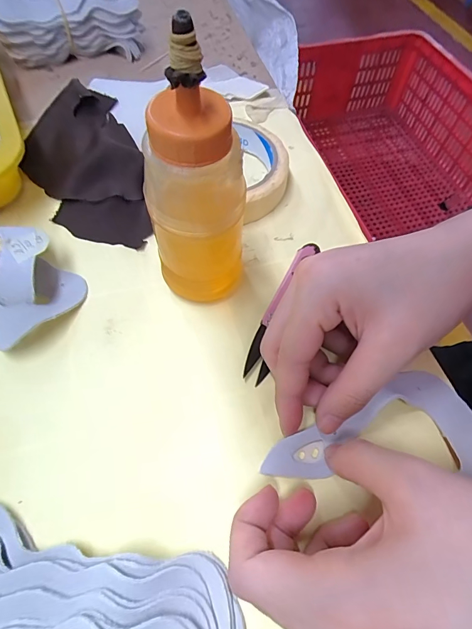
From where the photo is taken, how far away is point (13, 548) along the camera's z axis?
16.0 centimetres

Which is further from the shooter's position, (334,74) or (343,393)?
(334,74)

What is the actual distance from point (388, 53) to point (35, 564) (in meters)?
1.127

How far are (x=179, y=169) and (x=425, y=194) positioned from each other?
0.856 meters

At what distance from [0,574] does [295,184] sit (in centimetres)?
28.8

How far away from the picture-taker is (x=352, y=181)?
0.865 metres

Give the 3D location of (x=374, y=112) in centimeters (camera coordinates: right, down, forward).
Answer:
(37.1, -54.3, 98.7)

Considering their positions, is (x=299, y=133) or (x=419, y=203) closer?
(x=299, y=133)

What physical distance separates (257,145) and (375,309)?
189mm

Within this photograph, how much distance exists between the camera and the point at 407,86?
937 mm

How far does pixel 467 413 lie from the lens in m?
0.187

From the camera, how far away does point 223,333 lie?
0.226 metres

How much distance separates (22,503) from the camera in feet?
0.578

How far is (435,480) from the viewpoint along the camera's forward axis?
0.437 ft

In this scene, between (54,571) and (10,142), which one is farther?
(10,142)

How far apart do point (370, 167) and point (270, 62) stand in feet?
1.246

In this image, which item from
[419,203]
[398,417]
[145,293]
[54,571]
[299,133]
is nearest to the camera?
[54,571]

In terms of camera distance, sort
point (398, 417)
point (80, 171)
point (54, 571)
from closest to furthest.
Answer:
point (54, 571)
point (398, 417)
point (80, 171)

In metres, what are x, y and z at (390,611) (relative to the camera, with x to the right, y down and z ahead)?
(0.048, 0.093, 0.115)

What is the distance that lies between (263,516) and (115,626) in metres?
0.068

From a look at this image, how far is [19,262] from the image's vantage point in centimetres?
21.0

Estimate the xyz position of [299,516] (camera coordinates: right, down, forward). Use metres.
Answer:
(0.028, 0.091, 0.165)

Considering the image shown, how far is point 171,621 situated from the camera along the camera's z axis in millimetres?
141
